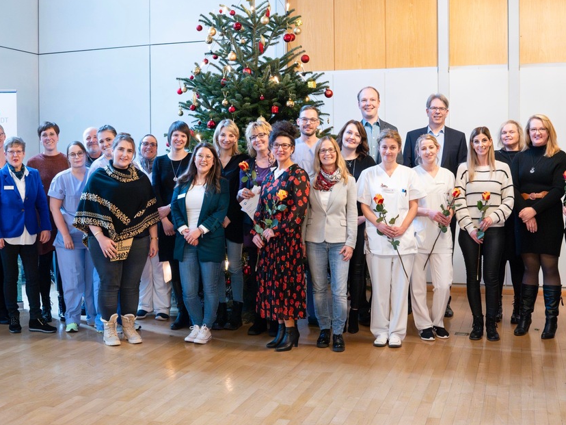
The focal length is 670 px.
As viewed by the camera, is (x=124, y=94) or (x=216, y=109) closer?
(x=216, y=109)

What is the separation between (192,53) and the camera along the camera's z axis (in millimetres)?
8184

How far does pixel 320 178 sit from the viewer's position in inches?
187

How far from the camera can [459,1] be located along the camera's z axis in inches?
291

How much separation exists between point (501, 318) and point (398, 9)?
3644 mm

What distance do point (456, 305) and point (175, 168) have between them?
10.2 ft

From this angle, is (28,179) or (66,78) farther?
(66,78)

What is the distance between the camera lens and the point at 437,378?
412 cm

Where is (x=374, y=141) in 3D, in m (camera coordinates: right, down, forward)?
(0.75, -0.58, 5.57)

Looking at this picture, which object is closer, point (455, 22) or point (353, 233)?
point (353, 233)

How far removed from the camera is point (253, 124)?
194 inches

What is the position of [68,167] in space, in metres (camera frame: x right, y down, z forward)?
(-1.91, -0.40, 5.95)

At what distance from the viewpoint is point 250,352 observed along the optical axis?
4.73 m

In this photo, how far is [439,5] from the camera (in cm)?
743

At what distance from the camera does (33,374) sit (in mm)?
4195

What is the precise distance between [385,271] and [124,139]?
2080 mm

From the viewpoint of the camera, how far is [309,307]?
18.2 feet

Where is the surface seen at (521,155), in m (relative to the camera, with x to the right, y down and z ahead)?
(1.81, -0.43, 5.20)

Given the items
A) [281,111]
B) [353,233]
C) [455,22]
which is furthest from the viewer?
[455,22]

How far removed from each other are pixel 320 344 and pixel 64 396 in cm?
187

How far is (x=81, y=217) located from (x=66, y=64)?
4693mm

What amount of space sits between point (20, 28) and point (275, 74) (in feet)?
14.3

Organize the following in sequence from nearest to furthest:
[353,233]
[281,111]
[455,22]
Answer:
[353,233] → [281,111] → [455,22]
